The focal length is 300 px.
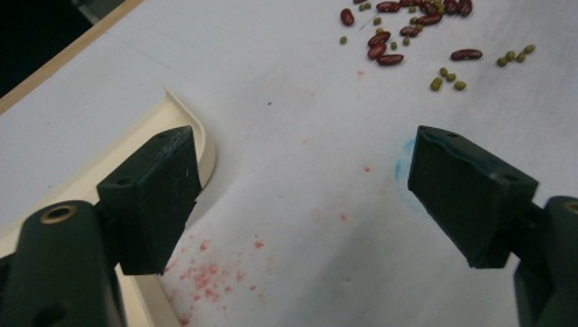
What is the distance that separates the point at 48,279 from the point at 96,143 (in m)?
0.223

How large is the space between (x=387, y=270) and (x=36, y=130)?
33.0 cm

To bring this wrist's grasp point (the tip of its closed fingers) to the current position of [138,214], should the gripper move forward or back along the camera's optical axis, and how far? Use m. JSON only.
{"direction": "back", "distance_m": 0.035}

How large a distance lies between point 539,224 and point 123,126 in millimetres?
264

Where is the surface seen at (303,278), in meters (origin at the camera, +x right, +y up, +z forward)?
(0.007, -0.054, 0.139)

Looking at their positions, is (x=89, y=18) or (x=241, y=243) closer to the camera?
(x=241, y=243)

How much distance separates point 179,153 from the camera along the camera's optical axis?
0.306 feet

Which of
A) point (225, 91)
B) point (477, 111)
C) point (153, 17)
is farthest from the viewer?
point (153, 17)

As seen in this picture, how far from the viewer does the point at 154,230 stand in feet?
0.253

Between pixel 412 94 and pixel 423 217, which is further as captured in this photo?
pixel 412 94

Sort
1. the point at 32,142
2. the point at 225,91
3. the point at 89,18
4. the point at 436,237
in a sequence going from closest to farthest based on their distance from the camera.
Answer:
the point at 436,237
the point at 225,91
the point at 32,142
the point at 89,18

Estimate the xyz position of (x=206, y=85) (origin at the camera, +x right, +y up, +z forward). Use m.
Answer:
(-0.066, 0.063, 0.236)

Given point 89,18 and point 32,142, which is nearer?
point 32,142

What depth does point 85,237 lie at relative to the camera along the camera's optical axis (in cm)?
6.2

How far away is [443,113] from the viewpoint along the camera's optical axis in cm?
16.0

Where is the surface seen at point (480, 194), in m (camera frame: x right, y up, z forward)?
(0.050, -0.008, 0.077)

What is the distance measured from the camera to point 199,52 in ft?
0.864

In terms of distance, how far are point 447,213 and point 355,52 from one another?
0.147 meters

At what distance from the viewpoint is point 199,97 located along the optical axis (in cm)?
23.1

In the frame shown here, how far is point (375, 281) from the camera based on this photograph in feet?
0.423

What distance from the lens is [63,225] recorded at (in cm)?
6.6

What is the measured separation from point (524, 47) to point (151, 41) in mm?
311

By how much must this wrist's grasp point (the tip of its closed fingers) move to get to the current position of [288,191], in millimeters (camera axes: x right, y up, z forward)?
(-5, -20, 57)

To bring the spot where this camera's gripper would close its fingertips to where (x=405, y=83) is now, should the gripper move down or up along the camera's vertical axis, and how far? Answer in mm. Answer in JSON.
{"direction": "up", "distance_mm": 44}

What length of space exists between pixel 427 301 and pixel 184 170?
10.8cm

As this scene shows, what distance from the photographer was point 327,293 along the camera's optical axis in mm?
132

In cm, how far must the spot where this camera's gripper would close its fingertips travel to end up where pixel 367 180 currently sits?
6.0
